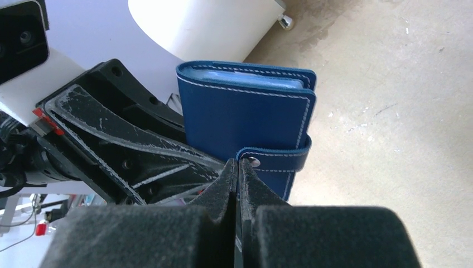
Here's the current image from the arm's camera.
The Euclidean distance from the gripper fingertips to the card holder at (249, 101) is 4 centimeters.
